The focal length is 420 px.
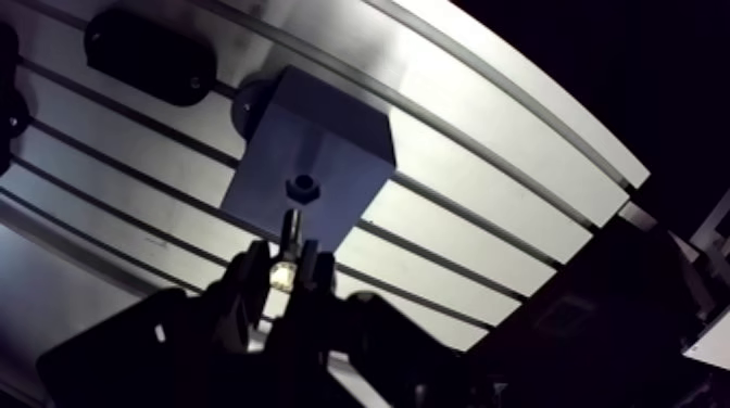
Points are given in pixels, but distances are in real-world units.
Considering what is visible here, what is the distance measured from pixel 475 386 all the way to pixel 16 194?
42.9cm

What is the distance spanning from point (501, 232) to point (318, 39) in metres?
0.216

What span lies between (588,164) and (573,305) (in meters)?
1.857

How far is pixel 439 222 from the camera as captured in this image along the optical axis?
32.8 cm

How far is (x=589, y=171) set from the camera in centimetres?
29.8

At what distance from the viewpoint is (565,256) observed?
1.148 ft

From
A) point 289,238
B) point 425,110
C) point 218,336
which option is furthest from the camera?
point 425,110

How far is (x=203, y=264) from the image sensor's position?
1.172ft

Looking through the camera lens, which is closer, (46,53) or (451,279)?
(46,53)

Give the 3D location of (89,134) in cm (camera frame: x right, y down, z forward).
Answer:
(-21.5, -6.5, 27.5)

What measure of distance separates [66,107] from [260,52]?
0.169 m

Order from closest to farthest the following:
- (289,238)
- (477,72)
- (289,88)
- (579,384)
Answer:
(289,238), (289,88), (477,72), (579,384)

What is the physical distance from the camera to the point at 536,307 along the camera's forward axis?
6.059ft

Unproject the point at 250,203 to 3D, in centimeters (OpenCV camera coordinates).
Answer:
(-6.3, -0.7, 23.2)

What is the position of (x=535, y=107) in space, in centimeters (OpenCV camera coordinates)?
(12.6, -7.8, 27.6)

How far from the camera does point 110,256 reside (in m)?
0.353

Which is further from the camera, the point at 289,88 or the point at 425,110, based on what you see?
the point at 425,110

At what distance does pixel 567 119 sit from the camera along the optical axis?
272 mm

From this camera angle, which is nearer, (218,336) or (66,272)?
(218,336)

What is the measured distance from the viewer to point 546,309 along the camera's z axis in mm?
1862

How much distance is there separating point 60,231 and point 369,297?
36.5 centimetres

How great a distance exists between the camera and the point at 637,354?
2057mm

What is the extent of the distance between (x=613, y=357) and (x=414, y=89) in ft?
8.442
